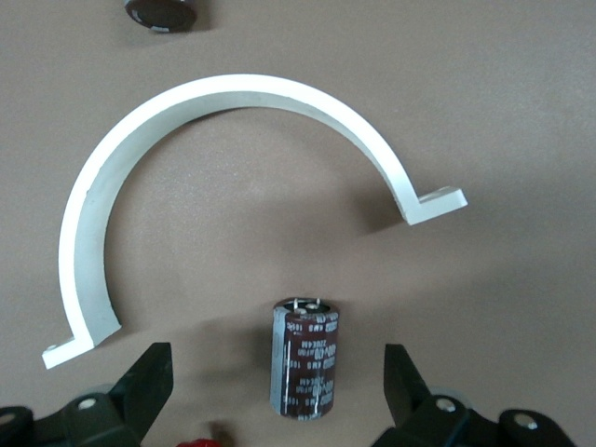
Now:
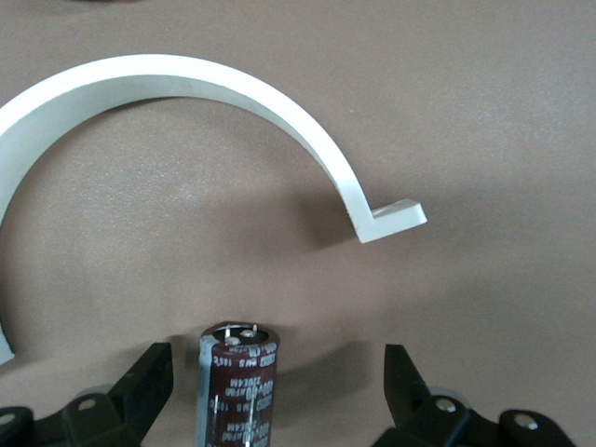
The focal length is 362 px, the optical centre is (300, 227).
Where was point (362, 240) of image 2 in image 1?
[410, 223]
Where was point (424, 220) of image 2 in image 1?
[464, 203]
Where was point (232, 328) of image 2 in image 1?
[298, 302]
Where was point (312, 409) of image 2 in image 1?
[368, 374]
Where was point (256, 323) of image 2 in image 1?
[318, 298]
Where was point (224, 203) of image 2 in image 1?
[287, 196]
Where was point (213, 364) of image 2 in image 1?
[287, 329]
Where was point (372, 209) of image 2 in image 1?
[418, 196]
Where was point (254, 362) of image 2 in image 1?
[321, 328]
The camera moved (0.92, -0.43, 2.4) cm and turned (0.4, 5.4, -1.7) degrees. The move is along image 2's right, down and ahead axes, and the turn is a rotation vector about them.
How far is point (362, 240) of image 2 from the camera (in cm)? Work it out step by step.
Match in image 1: (410, 223)
Lens distortion: small
Corrected for the turn = (410, 223) rotated by (-0.4, -5.4, 1.7) degrees = (374, 228)
Disparity in x = 374 − 362 = 12 px
Pixels from centre = 374 − 300 = 74 px
Depth = (focal length × move right − pixels from centre × move ahead) / disparity = (362 × 0.92 − 74 × 2.4) / 12 = (333.04 − 177.6) / 12 = 155.44 / 12 = 13.0 cm
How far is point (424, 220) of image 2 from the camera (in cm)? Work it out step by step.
Match in image 1: (464, 203)
Lens distortion: small
Corrected for the turn = (464, 203) rotated by (-0.4, -5.4, 1.7) degrees = (425, 211)
Disparity in y = 211 − 220 = -9 px, too small to triangulate
Depth ≈ 12.9 cm
